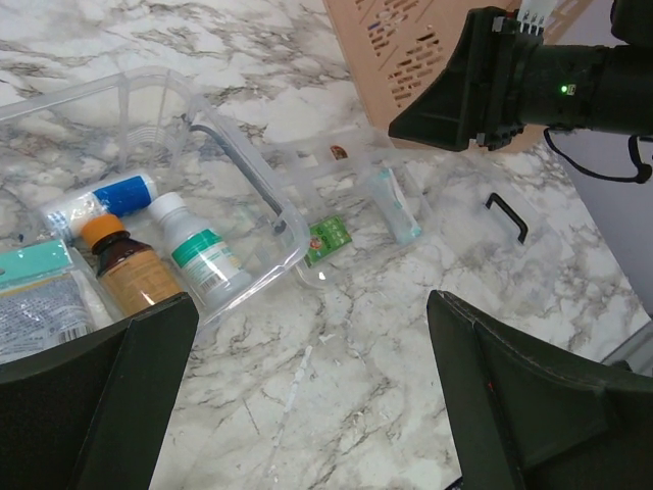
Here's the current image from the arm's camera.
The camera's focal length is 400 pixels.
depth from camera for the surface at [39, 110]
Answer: 13.0 inches
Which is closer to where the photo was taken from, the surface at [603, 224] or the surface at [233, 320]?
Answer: The surface at [233, 320]
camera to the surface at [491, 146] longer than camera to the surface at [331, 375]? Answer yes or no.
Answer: No
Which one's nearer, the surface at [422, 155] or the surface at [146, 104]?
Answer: The surface at [146, 104]
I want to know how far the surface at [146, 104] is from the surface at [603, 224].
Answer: 31.0 inches
